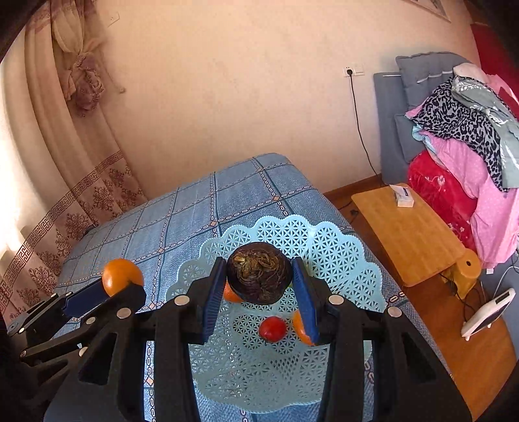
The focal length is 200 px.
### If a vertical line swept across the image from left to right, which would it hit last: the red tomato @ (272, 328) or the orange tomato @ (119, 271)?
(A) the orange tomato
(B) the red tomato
(B)

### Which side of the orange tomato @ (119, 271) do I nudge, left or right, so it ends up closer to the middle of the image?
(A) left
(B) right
(A)

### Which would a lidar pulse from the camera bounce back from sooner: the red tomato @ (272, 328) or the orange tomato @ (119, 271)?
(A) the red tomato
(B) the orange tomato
(B)

